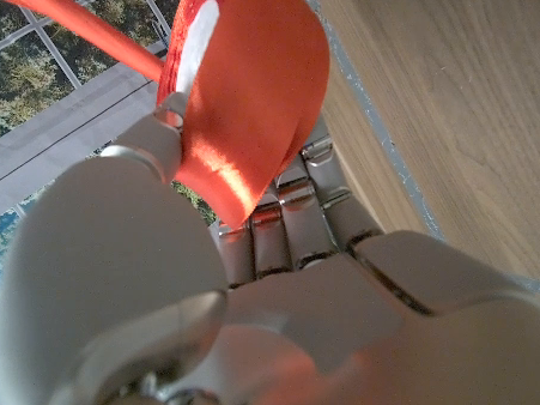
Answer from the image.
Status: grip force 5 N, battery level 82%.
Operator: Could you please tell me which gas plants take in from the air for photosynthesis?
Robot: Plants take in carbon dioxide for photosynthesis.
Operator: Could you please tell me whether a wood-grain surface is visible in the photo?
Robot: Yes, a wood-grain surface is visible.
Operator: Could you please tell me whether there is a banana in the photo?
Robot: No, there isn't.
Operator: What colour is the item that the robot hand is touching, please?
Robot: Bright orange-red.
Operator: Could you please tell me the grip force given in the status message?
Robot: The grip force is 5 N.
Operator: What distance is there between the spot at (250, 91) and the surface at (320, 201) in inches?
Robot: 2
